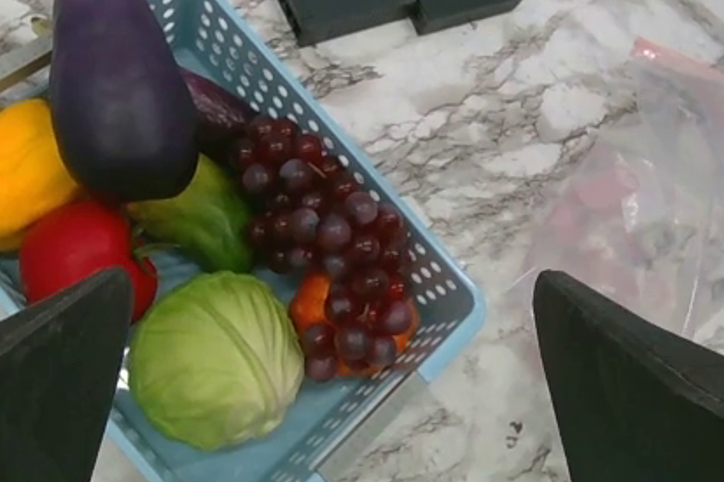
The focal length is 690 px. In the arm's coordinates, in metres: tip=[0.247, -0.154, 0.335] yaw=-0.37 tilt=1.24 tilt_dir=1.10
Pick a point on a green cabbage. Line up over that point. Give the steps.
Green cabbage: pixel (214, 360)
Spot straight below the gripper: (223, 382)
Gap right in the image ~ -0.005 m
Gap up in the image ~ 0.011 m
Image right, in the arm's axes = (cos(yaw), sin(yaw)) = (cos(-0.37), sin(-0.37)) = (0.932, -0.362)
Image up, in the arm's axes = (-sin(yaw), cos(yaw)) = (0.362, 0.932)
Move = gap right * image right + gap up * image up = -0.005 * (0.932, -0.362) + 0.011 * (0.362, 0.932) = (-0.001, 0.012) m
Goal = tip + move = (0.247, -0.154) + (-0.001, 0.012) = (0.246, -0.142) m
Length of the move = sqrt((-0.001)**2 + 0.012**2) = 0.012 m
Lined up before the move (within 0.02 m)? 0.012 < 0.02, so yes
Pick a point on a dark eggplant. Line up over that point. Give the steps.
Dark eggplant: pixel (121, 103)
Spot straight below the gripper: (223, 382)
Gap right in the image ~ -0.065 m
Gap up in the image ~ 0.131 m
Image right, in the arm's axes = (cos(yaw), sin(yaw)) = (cos(-0.37), sin(-0.37)) = (0.932, -0.362)
Image up, in the arm's axes = (-sin(yaw), cos(yaw)) = (0.362, 0.932)
Move = gap right * image right + gap up * image up = -0.065 * (0.932, -0.362) + 0.131 * (0.362, 0.932) = (-0.013, 0.146) m
Goal = tip + move = (0.247, -0.154) + (-0.013, 0.146) = (0.234, -0.008) m
Length of the move = sqrt((-0.013)**2 + 0.146**2) = 0.147 m
Lined up before the move (within 0.02 m)? 0.147 >= 0.02, so no
